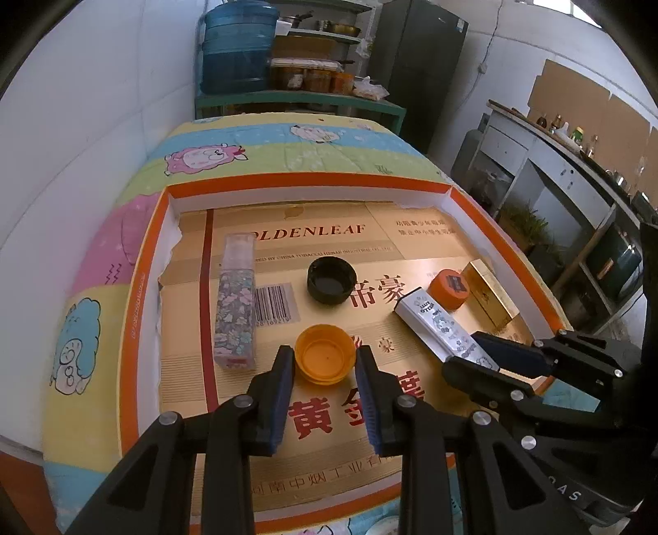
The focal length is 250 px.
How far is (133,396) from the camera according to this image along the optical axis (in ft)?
0.268

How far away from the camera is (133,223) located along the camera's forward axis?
0.182 m

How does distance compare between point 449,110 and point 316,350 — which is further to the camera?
point 449,110

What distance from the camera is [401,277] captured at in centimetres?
18.1

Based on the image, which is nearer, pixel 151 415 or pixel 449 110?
pixel 151 415

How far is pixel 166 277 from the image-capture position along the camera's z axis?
0.483 ft

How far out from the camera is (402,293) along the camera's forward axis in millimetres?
172

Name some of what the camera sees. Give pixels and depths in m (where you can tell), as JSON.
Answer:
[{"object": "white wall", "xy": [82, 124]}, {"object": "yellow-orange cap", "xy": [325, 359], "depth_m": 0.124}, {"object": "orange lid", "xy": [449, 289], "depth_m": 0.165}, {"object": "counter", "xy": [576, 165]}, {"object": "blue water jug", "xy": [237, 45]}, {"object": "black cap", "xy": [331, 280], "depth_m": 0.161}]

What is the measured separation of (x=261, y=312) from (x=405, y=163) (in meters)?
0.351

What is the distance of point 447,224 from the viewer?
0.811ft

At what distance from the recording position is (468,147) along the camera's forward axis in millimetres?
1289

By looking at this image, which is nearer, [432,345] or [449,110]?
[432,345]

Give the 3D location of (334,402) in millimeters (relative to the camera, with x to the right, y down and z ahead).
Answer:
(5, 59, 120)

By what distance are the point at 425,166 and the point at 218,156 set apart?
0.328 metres

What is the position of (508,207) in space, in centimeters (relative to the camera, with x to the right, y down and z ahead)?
(97.4, -42.4, 103.4)

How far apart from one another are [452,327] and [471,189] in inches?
60.94

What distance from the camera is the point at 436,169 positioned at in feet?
1.255

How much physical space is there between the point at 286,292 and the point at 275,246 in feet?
0.149
